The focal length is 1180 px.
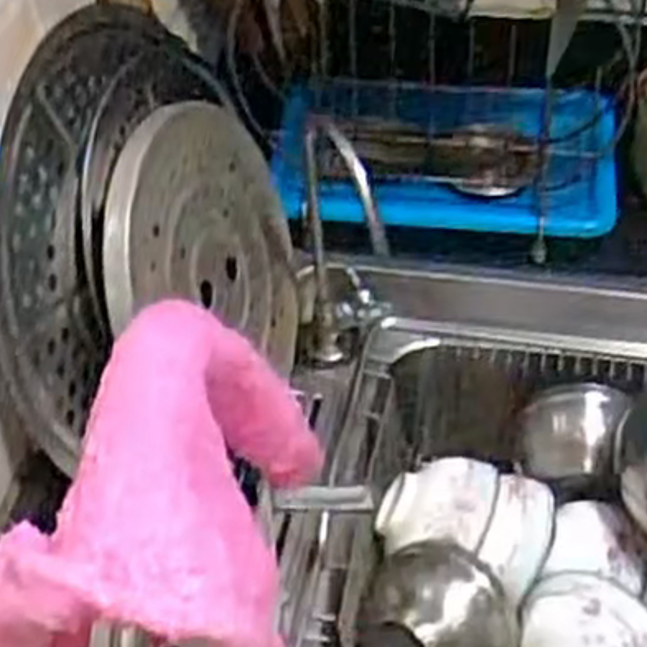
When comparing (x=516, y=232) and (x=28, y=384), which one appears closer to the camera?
(x=28, y=384)

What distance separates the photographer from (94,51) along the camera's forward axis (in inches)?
26.54

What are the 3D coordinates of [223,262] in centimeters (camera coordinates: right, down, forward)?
(-6.4, -3.9, 76.8)

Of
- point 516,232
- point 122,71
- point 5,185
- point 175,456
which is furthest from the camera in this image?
point 516,232

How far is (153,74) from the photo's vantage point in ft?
2.377

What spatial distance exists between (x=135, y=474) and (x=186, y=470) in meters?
0.018

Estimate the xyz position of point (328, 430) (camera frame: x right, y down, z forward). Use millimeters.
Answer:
(4, 75, 841)

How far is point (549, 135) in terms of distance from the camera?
909 millimetres

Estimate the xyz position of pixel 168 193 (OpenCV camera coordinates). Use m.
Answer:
(-0.091, -0.078, 0.712)

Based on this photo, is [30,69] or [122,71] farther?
[122,71]

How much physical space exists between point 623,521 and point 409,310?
23.1 cm

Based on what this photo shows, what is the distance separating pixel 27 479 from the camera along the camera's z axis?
662mm

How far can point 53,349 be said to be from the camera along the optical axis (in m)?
0.643

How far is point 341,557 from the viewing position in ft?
2.548

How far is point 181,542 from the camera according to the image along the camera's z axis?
1.203ft

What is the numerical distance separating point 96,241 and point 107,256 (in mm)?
12

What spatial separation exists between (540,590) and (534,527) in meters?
0.044

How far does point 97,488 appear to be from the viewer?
14.71 inches

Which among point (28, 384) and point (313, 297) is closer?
point (28, 384)

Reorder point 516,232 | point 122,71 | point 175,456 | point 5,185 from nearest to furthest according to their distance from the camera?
point 175,456, point 5,185, point 122,71, point 516,232

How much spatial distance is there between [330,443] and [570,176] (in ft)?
0.863

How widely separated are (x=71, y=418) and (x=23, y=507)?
5.5 centimetres

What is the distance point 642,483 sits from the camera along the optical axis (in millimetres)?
759
